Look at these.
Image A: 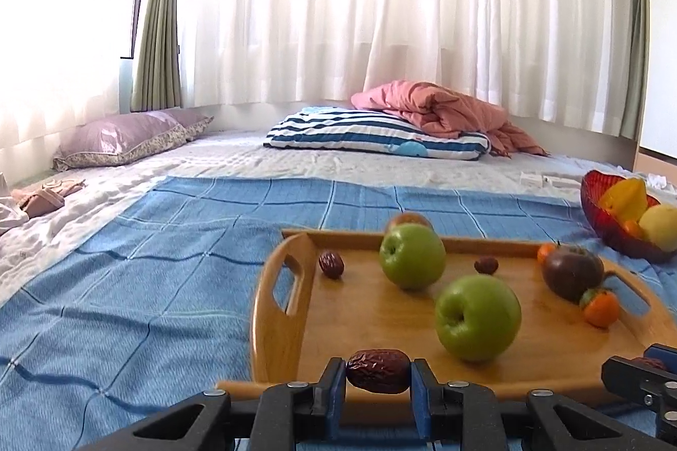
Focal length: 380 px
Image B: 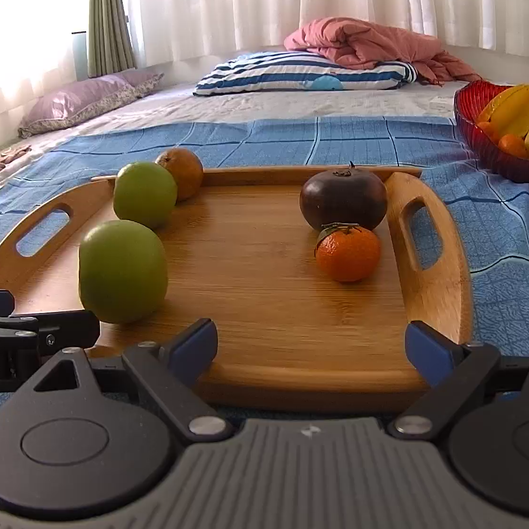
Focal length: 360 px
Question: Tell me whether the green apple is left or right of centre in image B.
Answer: Left.

